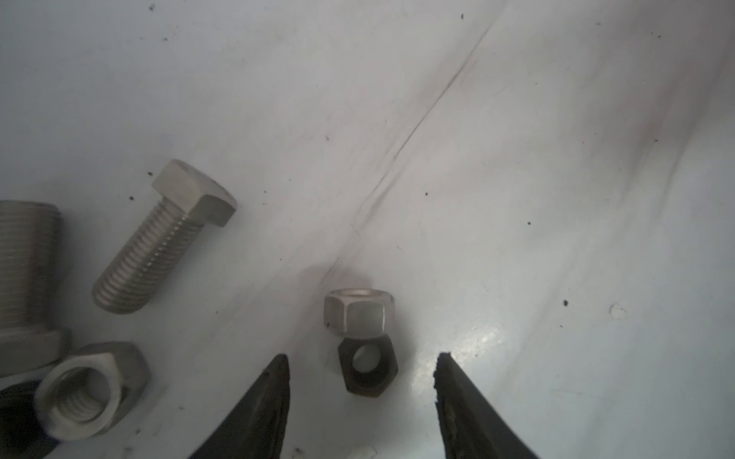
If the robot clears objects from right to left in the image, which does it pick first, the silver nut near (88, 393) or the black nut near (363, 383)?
the black nut
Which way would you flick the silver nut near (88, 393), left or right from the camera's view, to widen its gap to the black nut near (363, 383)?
left
